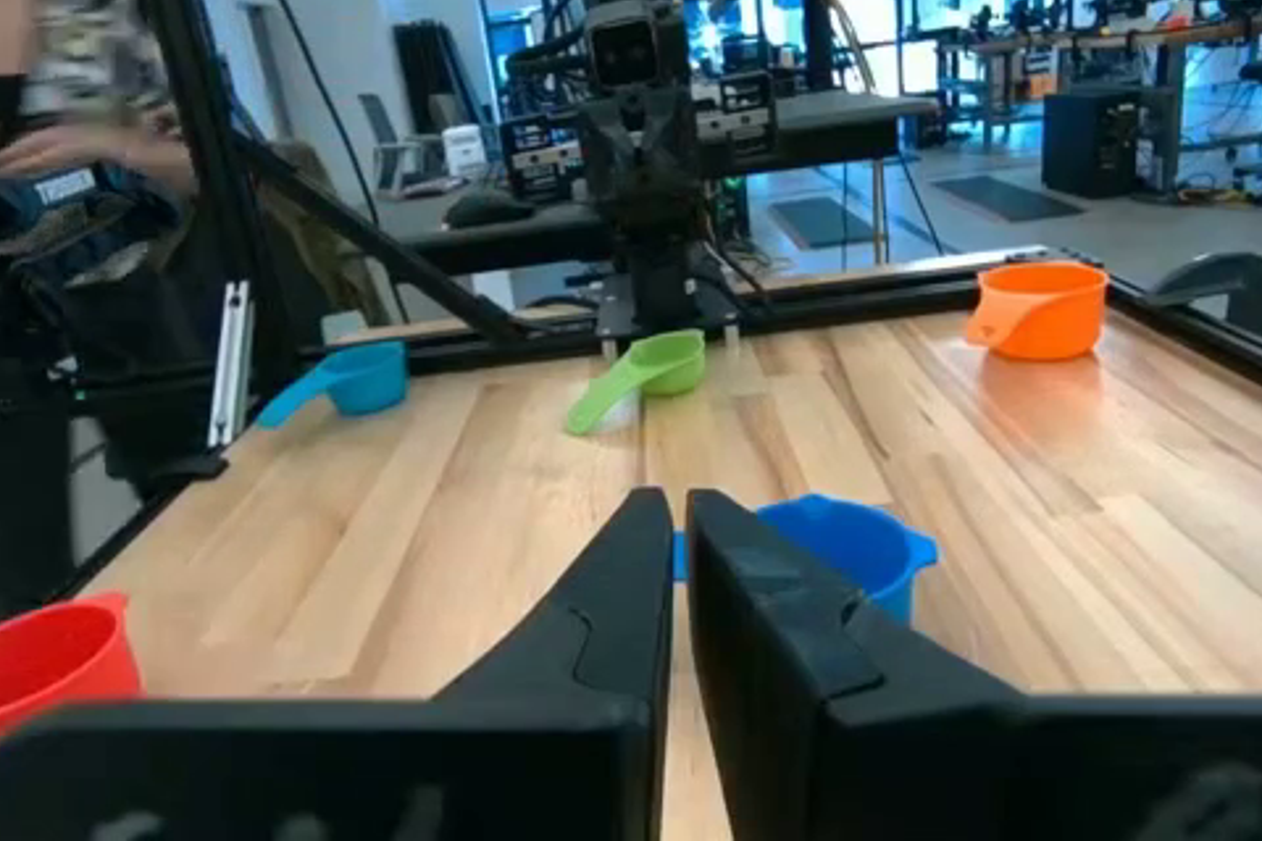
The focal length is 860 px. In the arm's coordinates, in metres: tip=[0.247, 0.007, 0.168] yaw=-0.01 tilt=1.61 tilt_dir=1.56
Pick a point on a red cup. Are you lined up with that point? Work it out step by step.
Red cup: pixel (51, 658)
Going straight down, the gripper lands: below the image
Offset right in the image ≈ -0.276 m
Offset up in the image ≈ 0.217 m
Image right, in the arm's axes = (cos(yaw), sin(yaw)) = (cos(-0.01), sin(-0.01)) = (1.000, -0.010)
Image up, in the arm's axes = (-sin(yaw), cos(yaw)) = (0.010, 1.000)
Move = offset right × image right + offset up × image up = -0.276 × (1.000, -0.010) + 0.217 × (0.010, 1.000) = (-0.274, 0.220) m
Target = tip + move = (0.247, 0.007) + (-0.274, 0.220) = (-0.027, 0.227) m
Distance to move = √((-0.274)² + 0.220²) = 0.351 m
Lined up (within 0.02 m)? 0.351 ≥ 0.02, so no
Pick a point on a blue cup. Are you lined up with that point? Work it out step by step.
Blue cup: pixel (847, 534)
Going straight down, the gripper lands: below the image
Offset right in the image ≈ 0.079 m
Offset up in the image ≈ 0.233 m
Image right, in the arm's axes = (cos(yaw), sin(yaw)) = (cos(-0.01), sin(-0.01)) = (1.000, -0.010)
Image up, in the arm's axes = (-sin(yaw), cos(yaw)) = (0.010, 1.000)
Move = offset right × image right + offset up × image up = 0.079 × (1.000, -0.010) + 0.233 × (0.010, 1.000) = (0.081, 0.232) m
Target = tip + move = (0.247, 0.007) + (0.081, 0.232) = (0.328, 0.239) m
Distance to move = √(0.081² + 0.232²) = 0.246 m
Lined up (within 0.02 m)? 0.246 ≥ 0.02, so no
